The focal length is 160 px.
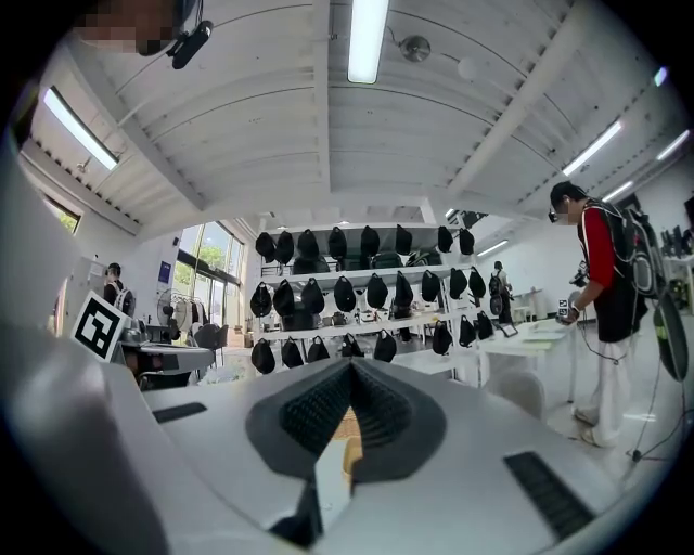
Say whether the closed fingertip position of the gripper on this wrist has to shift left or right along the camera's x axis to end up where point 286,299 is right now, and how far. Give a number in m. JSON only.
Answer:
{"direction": "left", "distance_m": 0.445}

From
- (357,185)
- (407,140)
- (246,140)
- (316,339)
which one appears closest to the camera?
(316,339)

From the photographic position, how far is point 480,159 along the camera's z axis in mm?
1459

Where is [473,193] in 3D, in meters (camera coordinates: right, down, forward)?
(2.076, -1.459, 2.224)

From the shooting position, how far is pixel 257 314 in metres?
1.048

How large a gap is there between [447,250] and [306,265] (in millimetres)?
1266

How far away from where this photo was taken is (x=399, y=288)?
1.198 m

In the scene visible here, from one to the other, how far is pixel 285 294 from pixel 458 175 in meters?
2.705

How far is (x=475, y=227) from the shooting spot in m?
3.636

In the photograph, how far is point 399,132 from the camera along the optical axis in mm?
1376

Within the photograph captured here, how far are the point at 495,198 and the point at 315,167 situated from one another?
312.5cm

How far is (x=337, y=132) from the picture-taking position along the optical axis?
135.2 centimetres

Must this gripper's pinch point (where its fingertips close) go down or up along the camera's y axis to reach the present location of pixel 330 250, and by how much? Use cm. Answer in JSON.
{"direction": "up", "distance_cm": 27.1}

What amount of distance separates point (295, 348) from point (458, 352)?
1463 millimetres

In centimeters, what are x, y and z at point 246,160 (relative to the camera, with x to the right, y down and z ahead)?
(-120.1, -136.0, 145.5)

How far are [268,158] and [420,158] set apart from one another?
6.021 feet

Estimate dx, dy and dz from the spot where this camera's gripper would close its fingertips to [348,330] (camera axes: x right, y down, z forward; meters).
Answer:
(-0.011, 0.306, 1.017)

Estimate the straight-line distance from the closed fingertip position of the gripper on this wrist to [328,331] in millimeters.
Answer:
1067

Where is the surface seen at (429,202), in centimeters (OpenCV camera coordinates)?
(111.8, -109.5, 207.7)

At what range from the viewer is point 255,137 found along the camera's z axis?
3.988 feet

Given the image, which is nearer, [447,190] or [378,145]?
[378,145]

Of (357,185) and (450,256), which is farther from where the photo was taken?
(357,185)

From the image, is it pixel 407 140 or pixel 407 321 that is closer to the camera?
pixel 407 321

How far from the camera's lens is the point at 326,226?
1332 millimetres

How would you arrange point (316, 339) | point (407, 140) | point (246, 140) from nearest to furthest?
point (316, 339)
point (246, 140)
point (407, 140)

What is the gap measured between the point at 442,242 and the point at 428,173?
4.418 feet

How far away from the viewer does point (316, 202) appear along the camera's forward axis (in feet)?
6.557
